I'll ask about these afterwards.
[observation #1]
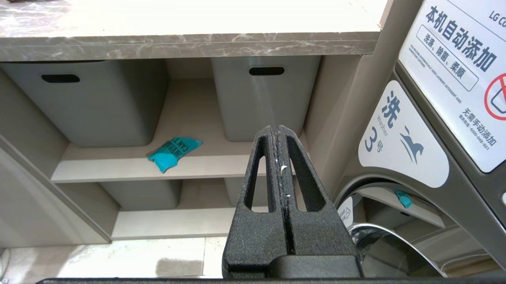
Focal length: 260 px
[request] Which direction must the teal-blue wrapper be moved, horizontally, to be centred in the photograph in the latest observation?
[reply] right
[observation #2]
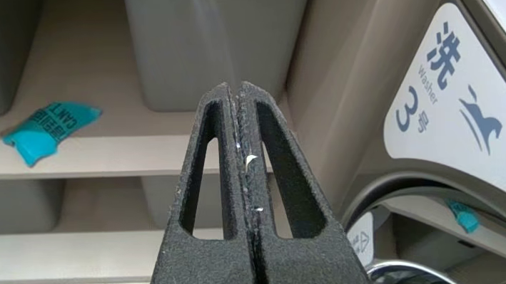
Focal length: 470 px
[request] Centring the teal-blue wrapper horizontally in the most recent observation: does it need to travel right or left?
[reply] right
